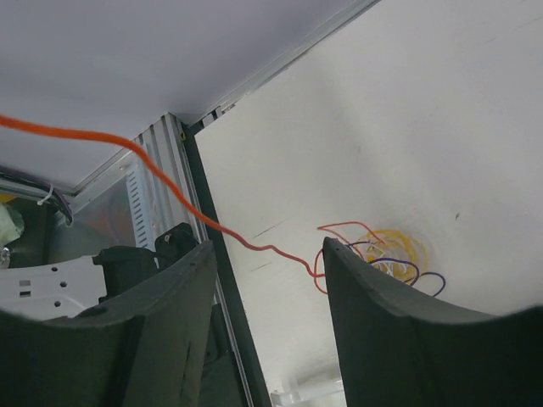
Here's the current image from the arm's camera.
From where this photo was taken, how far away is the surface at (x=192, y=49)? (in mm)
490 mm from the camera.
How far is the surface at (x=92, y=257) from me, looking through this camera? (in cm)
I'd say 34.0 cm.
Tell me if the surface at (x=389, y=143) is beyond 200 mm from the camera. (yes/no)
Yes
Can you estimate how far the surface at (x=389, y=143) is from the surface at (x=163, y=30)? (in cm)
Roughly 33.8 cm.
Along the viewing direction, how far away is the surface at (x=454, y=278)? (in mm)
I'd estimate 318 mm.
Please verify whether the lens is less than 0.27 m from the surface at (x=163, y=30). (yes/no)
No
